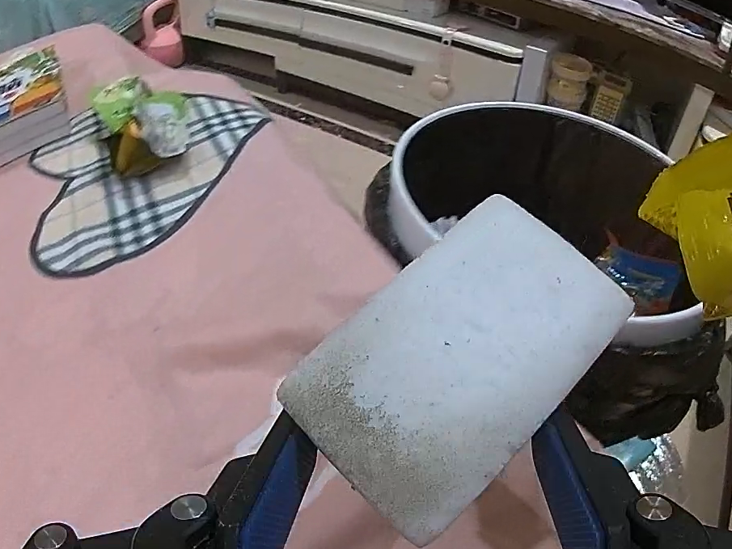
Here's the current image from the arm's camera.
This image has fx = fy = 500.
A card covers exactly one half of the image, left or right. Which half must it be if the book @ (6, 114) is hidden?
(a) left
(b) right
Answer: a
Which fits the blank to make this false, farther from or closer to: 'the book is ___ the camera than the white foam block @ (419, 399)'?
(a) farther from
(b) closer to
Answer: b
If you swept your eyes down from the top edge of the picture, which of the book or the white foam block @ (419, 399) would you come to first?
(a) the book
(b) the white foam block
Answer: a
For someone facing the camera, would it be right to tell them the book is on their right compared to the white foam block @ (419, 399)?
(a) yes
(b) no
Answer: a
